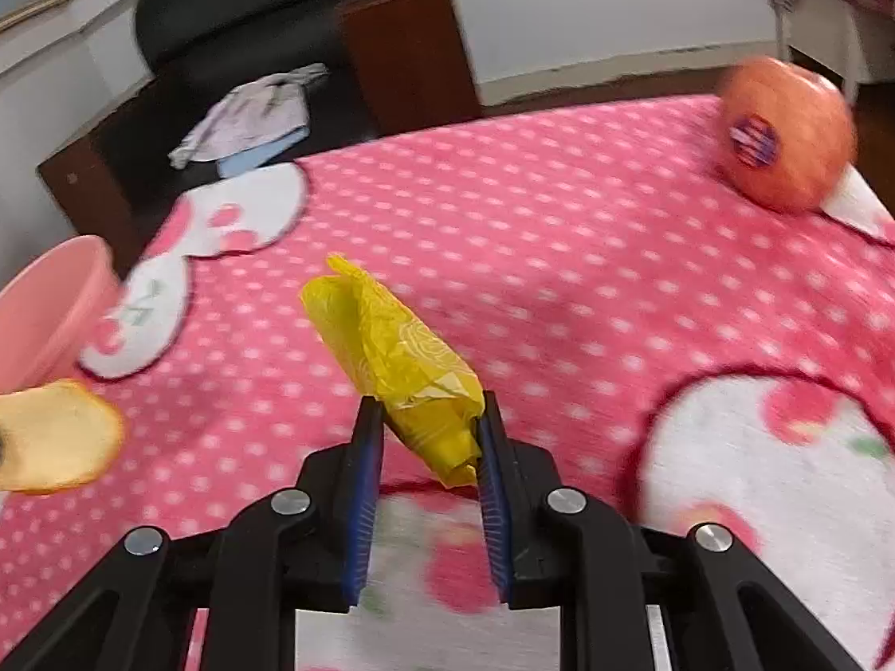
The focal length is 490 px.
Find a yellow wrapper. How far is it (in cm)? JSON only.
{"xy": [394, 360], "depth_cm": 12.1}
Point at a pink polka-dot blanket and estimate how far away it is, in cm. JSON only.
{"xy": [700, 353], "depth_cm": 17.2}
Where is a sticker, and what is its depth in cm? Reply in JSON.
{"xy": [753, 140], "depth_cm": 18.9}
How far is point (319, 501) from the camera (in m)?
0.08
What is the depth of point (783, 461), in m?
0.13
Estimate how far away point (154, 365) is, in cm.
26.5
